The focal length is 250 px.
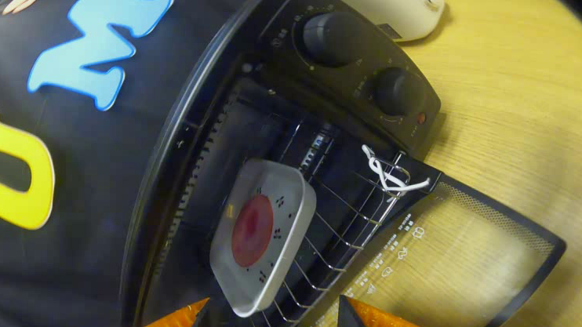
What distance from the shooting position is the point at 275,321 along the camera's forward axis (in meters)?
0.177

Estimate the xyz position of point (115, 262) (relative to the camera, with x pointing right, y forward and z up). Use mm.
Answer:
(-485, 519, -293)

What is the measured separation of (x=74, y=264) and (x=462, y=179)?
844 millimetres

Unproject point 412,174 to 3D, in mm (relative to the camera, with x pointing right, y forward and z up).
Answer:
(85, 164, -6)

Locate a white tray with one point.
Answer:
(265, 237)

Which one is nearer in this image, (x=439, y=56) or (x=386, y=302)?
(x=386, y=302)

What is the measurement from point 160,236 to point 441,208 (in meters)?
0.195

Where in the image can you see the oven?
(210, 147)

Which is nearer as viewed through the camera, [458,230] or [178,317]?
[178,317]

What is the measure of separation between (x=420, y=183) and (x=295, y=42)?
0.126m

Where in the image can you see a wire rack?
(336, 225)

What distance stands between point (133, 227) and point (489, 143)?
0.260 m

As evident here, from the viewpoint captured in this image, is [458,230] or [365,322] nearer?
[365,322]

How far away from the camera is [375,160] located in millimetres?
160

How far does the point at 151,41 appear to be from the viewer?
0.474 metres

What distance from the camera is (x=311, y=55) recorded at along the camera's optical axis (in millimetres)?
122

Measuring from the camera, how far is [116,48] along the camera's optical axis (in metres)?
0.433

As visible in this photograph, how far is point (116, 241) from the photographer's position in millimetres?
518

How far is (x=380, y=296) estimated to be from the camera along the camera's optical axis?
165 millimetres

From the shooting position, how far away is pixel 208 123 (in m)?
0.120

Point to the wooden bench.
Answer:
[540, 107]
